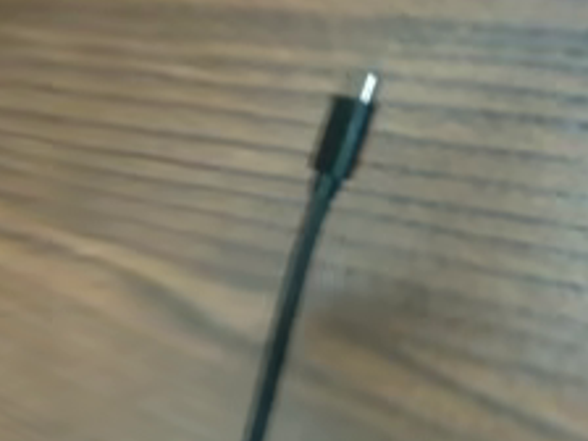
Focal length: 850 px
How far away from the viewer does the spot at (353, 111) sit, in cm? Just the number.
22.6
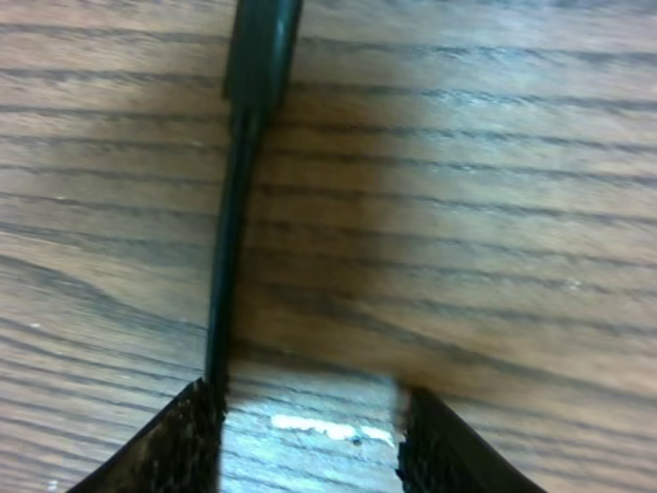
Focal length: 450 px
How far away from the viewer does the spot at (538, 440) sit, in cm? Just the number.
10.3
